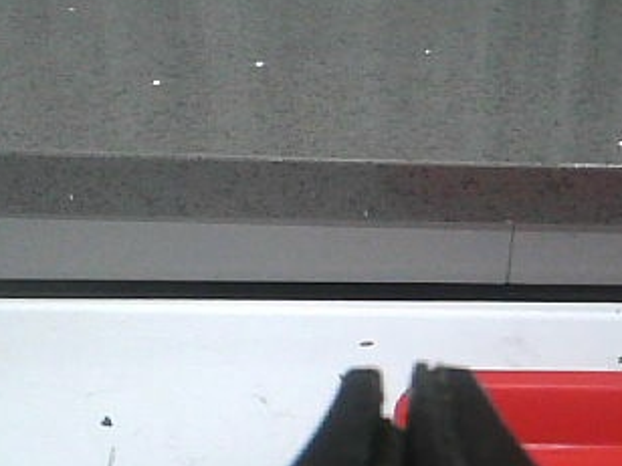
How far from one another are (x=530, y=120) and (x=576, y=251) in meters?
0.09

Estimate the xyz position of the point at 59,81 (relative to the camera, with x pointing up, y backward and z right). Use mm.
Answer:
(99, -664, -162)

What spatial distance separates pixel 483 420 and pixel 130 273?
0.53 meters

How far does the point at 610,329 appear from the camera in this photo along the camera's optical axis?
57.5 cm

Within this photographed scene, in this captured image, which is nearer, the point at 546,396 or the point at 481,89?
the point at 546,396

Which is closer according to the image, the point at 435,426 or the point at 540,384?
the point at 435,426

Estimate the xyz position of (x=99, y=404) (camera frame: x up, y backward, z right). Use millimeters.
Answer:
(-88, -525, -107)

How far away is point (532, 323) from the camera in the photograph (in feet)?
1.91

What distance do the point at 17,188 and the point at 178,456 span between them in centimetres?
19.0

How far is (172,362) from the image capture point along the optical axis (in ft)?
1.82

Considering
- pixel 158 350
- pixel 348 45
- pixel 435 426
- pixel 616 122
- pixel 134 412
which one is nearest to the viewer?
pixel 435 426

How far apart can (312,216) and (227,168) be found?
5.6 cm

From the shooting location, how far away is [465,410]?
105 millimetres

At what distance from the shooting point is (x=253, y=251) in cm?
60.1

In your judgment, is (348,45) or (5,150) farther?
(348,45)

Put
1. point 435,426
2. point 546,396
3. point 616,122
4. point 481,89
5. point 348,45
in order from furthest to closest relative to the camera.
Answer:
point 348,45
point 481,89
point 616,122
point 546,396
point 435,426

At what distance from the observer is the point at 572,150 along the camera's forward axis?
571 millimetres

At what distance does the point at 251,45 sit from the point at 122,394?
0.31 metres

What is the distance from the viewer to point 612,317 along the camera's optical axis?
23.05 inches

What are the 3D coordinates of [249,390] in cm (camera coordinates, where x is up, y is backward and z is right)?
(-8.3, -53.2, -3.2)

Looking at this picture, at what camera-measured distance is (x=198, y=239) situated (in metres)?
0.60

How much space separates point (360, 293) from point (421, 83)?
0.15 m

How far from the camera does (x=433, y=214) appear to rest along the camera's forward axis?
57.2 cm
